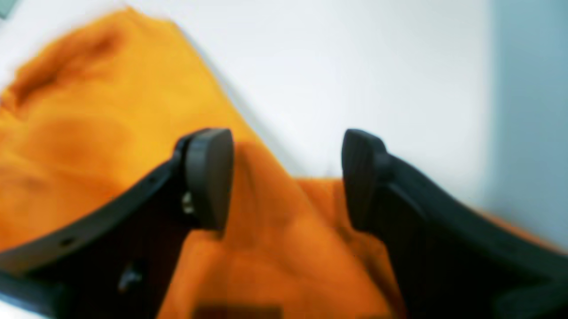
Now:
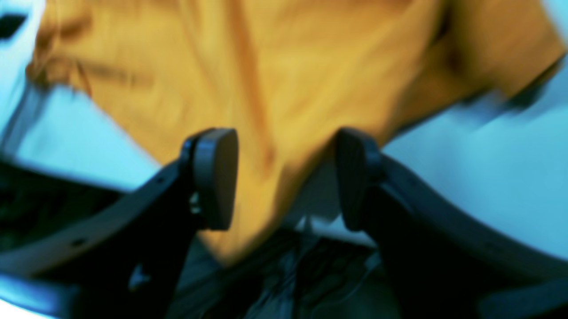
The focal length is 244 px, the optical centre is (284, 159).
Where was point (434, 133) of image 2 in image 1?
out of view
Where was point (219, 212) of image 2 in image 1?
on the gripper
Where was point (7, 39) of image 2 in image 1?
out of view
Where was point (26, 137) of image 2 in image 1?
out of view
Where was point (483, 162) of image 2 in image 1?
out of view
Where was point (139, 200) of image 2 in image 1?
on the gripper
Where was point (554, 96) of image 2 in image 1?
out of view
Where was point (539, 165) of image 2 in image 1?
out of view
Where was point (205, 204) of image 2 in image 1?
on the gripper
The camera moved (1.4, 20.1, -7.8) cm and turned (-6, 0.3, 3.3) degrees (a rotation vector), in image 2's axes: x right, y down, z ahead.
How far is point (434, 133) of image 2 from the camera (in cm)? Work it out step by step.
In image 1: out of view, so can't triangulate
Depth by eye ≈ 16.7 cm
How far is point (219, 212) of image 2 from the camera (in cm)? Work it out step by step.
In image 1: it moves with the camera, so can't triangulate
Depth by eye ≈ 9.2 cm
